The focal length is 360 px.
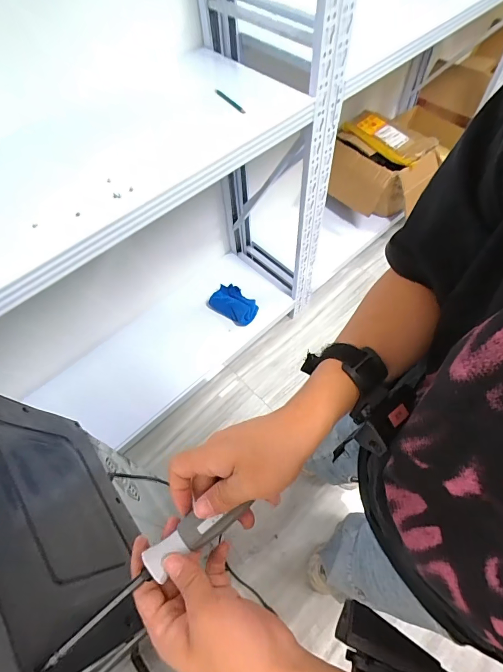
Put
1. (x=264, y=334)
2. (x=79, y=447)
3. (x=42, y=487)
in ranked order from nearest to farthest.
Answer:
(x=42, y=487) < (x=79, y=447) < (x=264, y=334)

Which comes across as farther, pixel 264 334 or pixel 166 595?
pixel 264 334

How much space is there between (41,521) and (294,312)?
1.277 metres

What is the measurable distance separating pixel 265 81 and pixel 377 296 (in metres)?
0.778

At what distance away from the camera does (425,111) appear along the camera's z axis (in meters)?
1.806

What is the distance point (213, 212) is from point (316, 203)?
45.0 cm

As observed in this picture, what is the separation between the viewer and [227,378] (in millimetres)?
1442

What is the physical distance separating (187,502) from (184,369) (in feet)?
4.201

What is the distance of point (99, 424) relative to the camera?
1374 millimetres

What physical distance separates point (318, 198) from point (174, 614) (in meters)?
1.057

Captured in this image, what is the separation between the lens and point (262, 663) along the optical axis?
0.231 meters

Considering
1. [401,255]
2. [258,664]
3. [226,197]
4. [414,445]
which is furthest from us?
[226,197]

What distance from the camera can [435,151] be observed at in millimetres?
1494

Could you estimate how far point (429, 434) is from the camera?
0.261m

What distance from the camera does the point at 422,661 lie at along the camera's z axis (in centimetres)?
25.7

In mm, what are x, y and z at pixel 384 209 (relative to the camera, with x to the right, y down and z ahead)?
(598, -566, 1612)

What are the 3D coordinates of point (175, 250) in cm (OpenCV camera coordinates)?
(-29.7, -33.2, 139.9)

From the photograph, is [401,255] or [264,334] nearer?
[401,255]

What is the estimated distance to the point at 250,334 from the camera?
5.047ft

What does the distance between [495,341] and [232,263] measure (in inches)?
54.18

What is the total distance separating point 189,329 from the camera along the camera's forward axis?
1565mm

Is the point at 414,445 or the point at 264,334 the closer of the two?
the point at 414,445

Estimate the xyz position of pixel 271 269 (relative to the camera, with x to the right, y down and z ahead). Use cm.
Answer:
(8.9, -29.1, 156.6)
